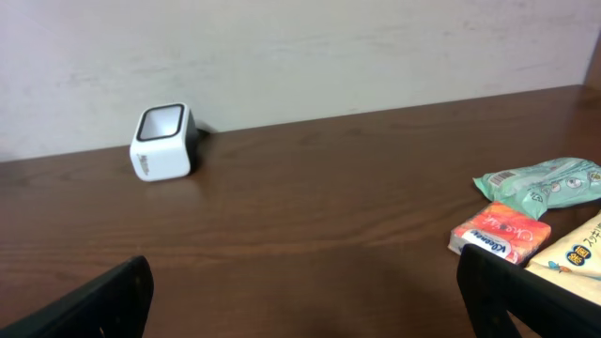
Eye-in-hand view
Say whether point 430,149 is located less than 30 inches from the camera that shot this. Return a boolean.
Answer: True
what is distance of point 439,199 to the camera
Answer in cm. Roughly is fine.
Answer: Estimated at 36 centimeters.
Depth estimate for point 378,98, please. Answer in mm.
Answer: 582 millimeters from the camera.
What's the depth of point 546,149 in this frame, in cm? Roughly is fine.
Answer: About 42 centimeters from the camera.
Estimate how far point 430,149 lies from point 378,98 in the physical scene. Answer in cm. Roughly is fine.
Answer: I'd say 17 centimeters.
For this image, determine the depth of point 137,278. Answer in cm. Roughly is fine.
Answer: Point 137,278 sits about 8 centimeters away.
